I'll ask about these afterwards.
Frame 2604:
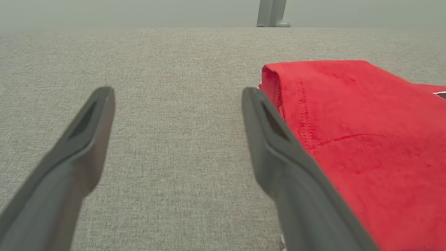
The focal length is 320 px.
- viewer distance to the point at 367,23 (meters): 0.839
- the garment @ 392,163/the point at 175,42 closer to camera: garment @ 392,163
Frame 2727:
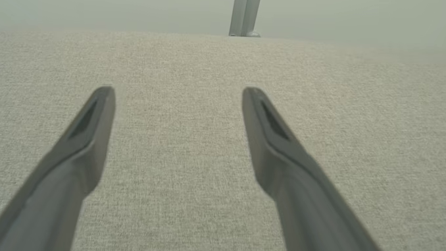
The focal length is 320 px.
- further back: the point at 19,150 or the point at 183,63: point at 183,63
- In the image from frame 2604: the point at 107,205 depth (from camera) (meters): 0.216
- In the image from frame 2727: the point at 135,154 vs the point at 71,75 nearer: point at 135,154
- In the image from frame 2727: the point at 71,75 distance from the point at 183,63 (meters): 0.131
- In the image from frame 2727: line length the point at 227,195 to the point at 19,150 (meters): 0.170
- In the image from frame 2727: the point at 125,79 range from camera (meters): 0.336
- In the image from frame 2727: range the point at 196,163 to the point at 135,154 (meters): 0.050
